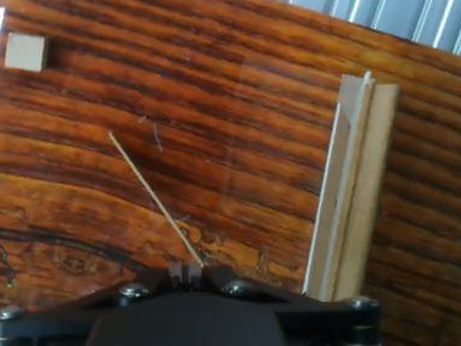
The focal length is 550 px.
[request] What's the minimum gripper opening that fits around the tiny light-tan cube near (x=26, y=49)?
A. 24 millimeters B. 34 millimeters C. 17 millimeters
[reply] B. 34 millimeters
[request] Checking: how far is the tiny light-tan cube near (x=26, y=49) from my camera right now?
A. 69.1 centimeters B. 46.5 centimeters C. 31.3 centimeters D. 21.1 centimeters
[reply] B. 46.5 centimeters
